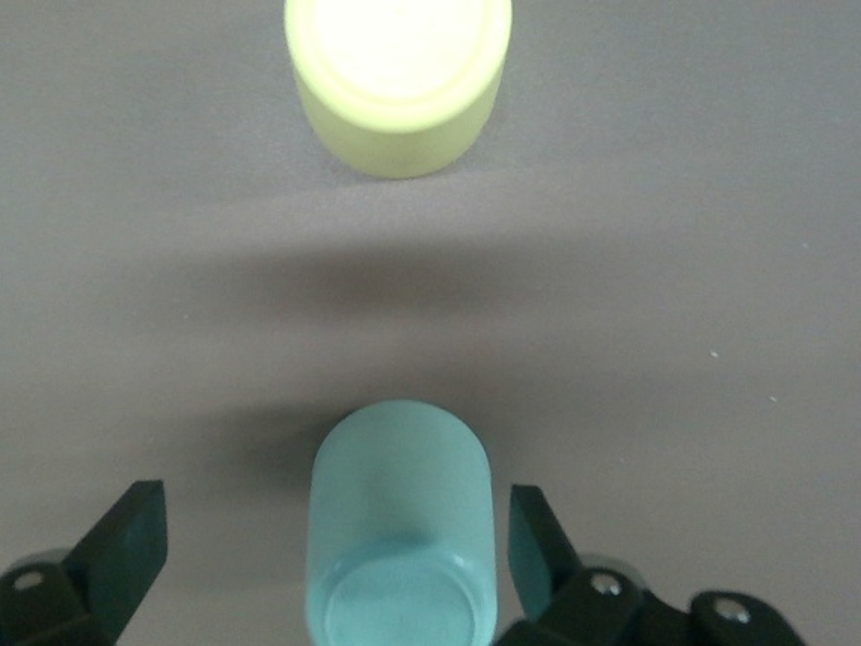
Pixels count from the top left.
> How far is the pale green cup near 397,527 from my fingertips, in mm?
Approximately 18 millimeters
